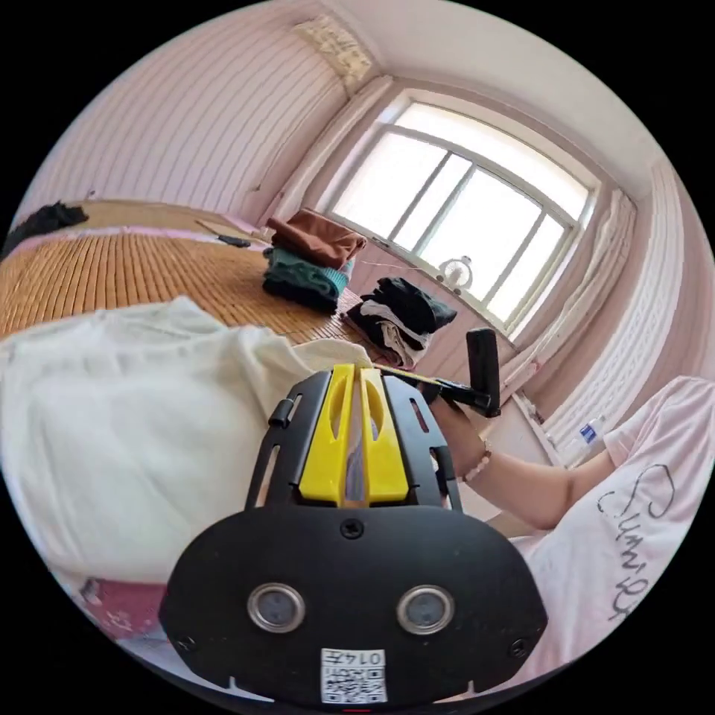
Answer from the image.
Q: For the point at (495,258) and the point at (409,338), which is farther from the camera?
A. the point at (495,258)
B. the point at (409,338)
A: A
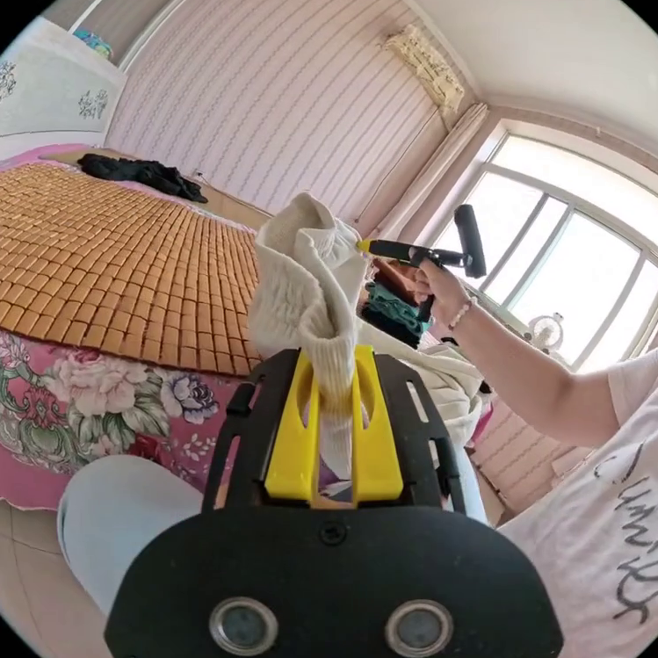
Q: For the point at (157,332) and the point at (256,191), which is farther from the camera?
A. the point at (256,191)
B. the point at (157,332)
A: A
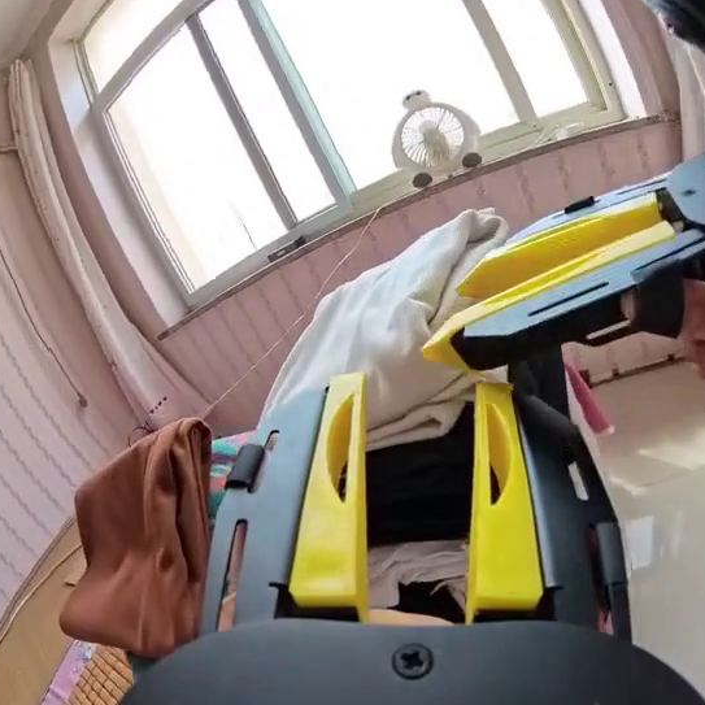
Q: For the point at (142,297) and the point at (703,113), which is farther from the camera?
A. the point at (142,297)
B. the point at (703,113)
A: A
